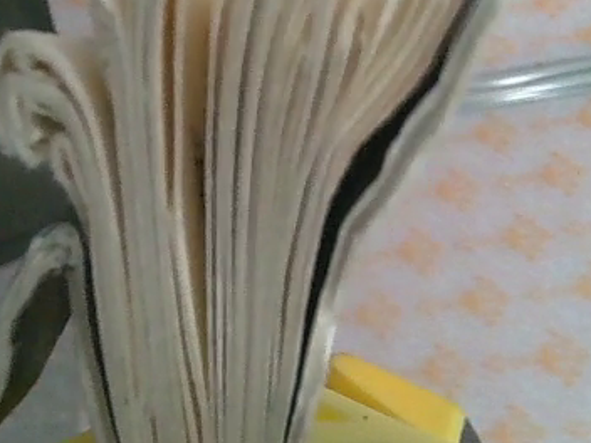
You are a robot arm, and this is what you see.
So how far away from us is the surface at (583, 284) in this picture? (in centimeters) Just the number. 77.4
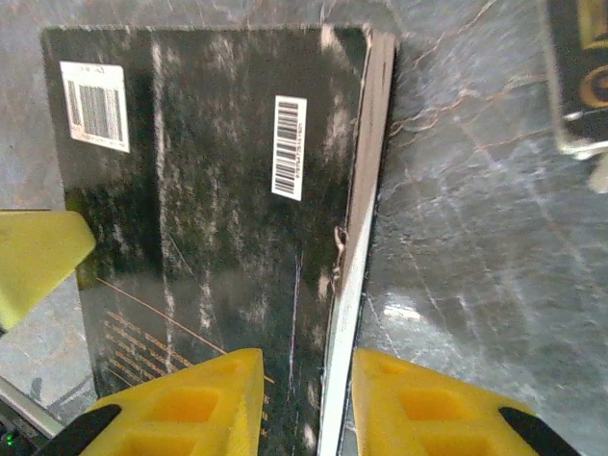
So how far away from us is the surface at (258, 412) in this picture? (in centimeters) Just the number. 8.8
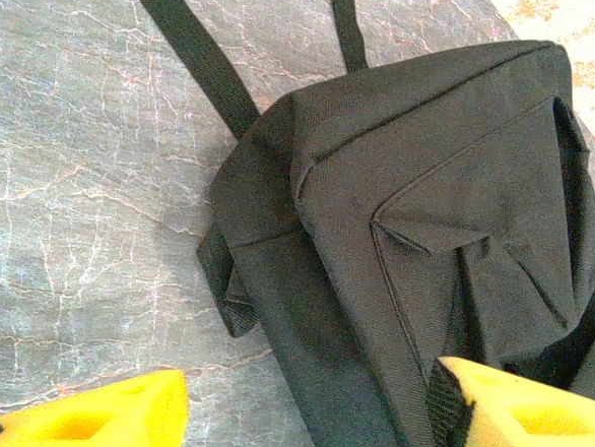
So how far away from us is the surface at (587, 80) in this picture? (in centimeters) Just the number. 55.5
